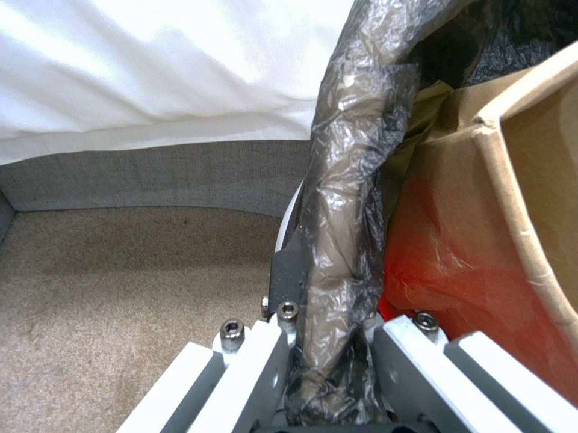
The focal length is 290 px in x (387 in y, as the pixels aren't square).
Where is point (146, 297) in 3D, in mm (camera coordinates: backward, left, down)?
(-528, 253, 106)

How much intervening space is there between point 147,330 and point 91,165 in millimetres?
252

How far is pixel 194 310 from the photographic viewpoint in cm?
52.9

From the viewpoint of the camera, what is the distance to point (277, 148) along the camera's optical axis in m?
0.549

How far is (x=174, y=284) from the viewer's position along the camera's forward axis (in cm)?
54.6

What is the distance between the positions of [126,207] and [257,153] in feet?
0.956

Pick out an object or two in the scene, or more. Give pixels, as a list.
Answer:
- paper bag (530,198)
- red wrapper (446,253)

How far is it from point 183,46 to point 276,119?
143 mm

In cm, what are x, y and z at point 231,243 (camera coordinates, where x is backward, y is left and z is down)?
(-59.7, 11.2, 3.6)

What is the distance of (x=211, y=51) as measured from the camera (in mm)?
216

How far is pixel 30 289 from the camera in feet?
1.681

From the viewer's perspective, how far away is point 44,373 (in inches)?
17.92

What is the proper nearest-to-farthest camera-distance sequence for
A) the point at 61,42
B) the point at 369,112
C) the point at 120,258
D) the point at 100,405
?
1. the point at 369,112
2. the point at 61,42
3. the point at 100,405
4. the point at 120,258

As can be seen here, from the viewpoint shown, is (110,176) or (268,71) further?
(110,176)

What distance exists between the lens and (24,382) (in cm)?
44.6

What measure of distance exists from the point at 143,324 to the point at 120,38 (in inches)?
15.99

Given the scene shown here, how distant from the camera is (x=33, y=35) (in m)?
0.190

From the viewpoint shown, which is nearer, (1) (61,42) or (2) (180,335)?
(1) (61,42)
